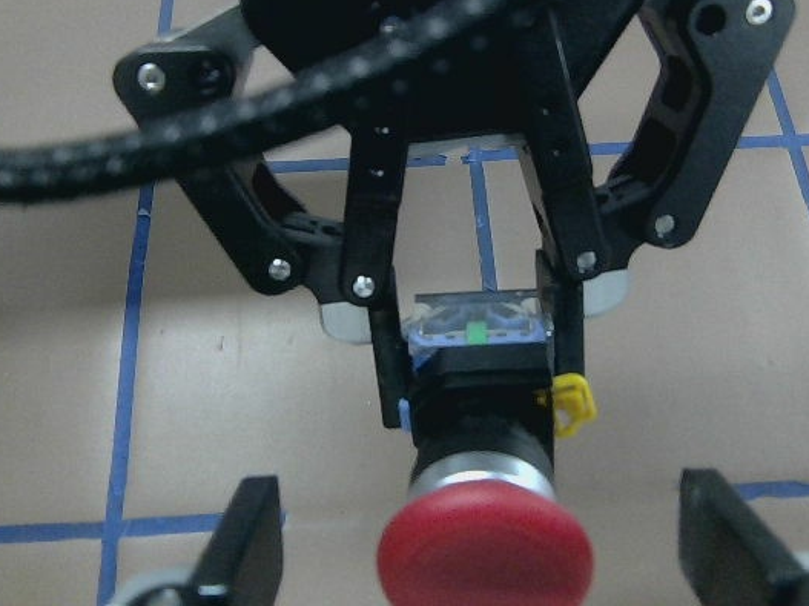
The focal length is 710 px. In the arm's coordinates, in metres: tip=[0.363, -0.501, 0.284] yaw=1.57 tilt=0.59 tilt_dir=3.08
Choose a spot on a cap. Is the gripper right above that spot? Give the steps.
Cap: pixel (485, 557)
Where the gripper would land: (476, 494)
Error right in the image ≈ -0.002 m
Error up in the image ≈ -0.015 m
Image right, in the arm's axes = (cos(yaw), sin(yaw)) = (cos(1.57), sin(1.57)) = (0.001, 1.000)
Image up, in the arm's axes = (-sin(yaw), cos(yaw)) = (-1.000, 0.001)
Move = error right × image right + error up × image up = -0.002 × (0.001, 1.000) + (-0.015) × (-1.000, 0.001) = (0.015, -0.002) m
Target = tip + move = (0.363, -0.501) + (0.015, -0.002) = (0.378, -0.503) m
Distance to move = √(0.015² + (-0.002)²) = 0.015 m
Lined up (within 0.02 m)? 0.015 < 0.02, so yes
